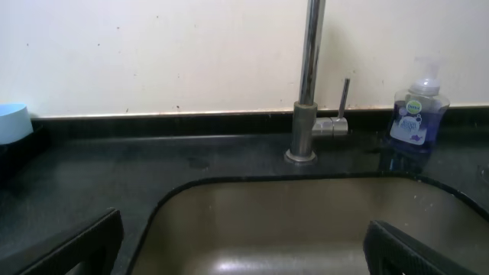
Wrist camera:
In the camera's view, which way, right or left, should the soap bottle at pixel (416, 114) be pushed to move it away from the gripper?
right

To line up the gripper with the soap bottle at pixel (416, 114), which way, right or left, should the soap bottle at pixel (416, 114) be moved in the camera's view?
left

